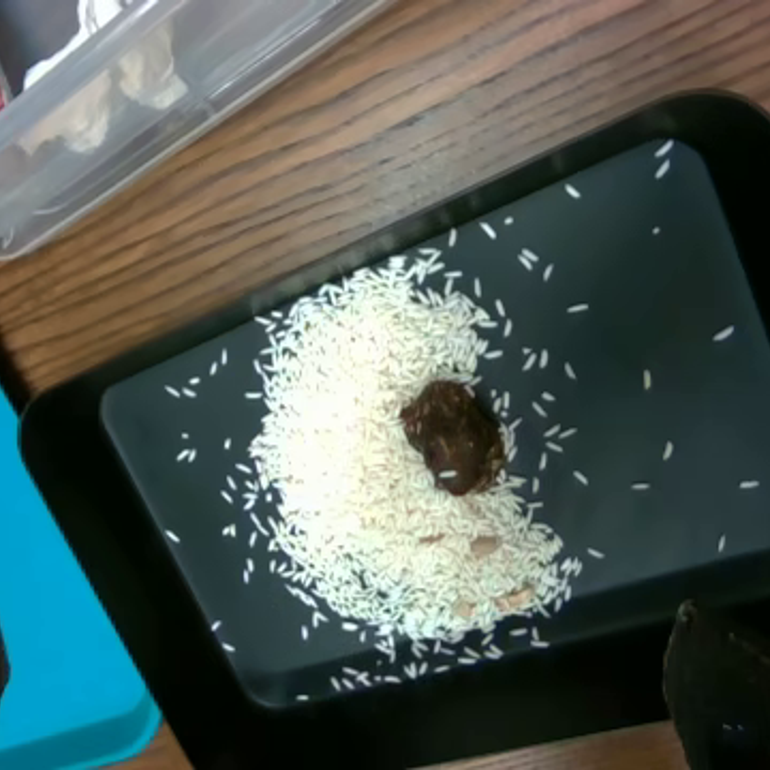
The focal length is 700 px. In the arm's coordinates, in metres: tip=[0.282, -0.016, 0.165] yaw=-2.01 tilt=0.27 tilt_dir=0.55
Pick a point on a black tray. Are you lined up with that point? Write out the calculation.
Black tray: at (687, 249)
Spot straight below the gripper: (438, 352)
Error right in the picture ≈ 0.079 m
Error up in the picture ≈ 0.039 m
Picture right, in the arm's axes = (cos(yaw), sin(yaw)) = (cos(-2.01), sin(-2.01)) = (-0.425, -0.905)
Picture up, in the arm's axes = (-sin(yaw), cos(yaw)) = (0.905, -0.425)
Move = error right * picture right + error up * picture up = 0.079 * (-0.425, -0.905) + 0.039 * (0.905, -0.425) = (0.002, -0.088) m
Target = tip + move = (0.282, -0.016) + (0.002, -0.088) = (0.284, -0.104) m
Distance to move = sqrt(0.002^2 + (-0.088)^2) = 0.088 m
Lined up (within 0.02 m)? 0.088 >= 0.02, so no
